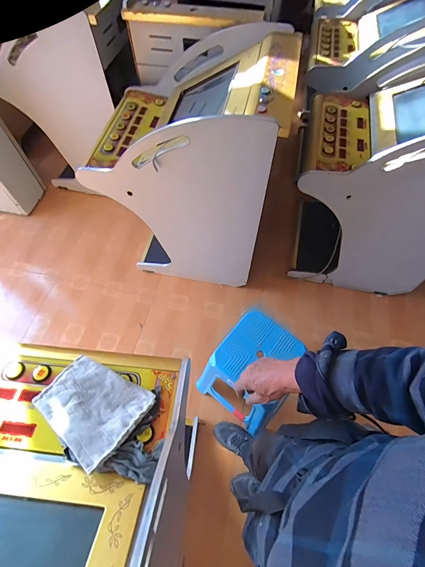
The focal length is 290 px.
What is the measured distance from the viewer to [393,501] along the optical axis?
0.222 metres

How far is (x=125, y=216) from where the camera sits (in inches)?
75.87

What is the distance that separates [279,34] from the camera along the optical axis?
41.56 inches

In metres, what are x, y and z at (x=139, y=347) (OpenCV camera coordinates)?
(-0.384, 0.338, 1.541)

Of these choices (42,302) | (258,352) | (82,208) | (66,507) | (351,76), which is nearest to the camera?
(66,507)

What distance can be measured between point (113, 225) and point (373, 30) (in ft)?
6.022

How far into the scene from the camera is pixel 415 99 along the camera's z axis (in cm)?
118.5

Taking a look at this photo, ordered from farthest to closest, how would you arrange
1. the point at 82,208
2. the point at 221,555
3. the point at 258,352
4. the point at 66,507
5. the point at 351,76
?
the point at 82,208 → the point at 351,76 → the point at 221,555 → the point at 258,352 → the point at 66,507

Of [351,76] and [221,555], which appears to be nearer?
[221,555]

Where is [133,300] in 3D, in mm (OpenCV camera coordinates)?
(-458, 97, 1690)

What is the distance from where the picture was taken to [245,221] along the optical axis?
1.251m

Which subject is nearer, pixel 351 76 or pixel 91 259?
pixel 351 76

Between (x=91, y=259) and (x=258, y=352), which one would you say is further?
(x=91, y=259)

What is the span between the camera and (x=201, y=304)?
164.2cm

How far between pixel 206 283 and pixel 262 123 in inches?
38.28

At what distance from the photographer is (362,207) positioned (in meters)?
1.261

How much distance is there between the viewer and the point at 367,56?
4.706ft

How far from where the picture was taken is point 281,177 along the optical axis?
2.268m

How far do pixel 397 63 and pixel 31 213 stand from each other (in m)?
2.263

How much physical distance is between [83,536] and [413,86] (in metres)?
1.811

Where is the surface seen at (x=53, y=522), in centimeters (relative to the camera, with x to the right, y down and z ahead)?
(-28.9, 43.3, 52.9)

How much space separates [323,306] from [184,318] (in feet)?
2.561

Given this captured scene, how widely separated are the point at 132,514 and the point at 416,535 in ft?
1.720
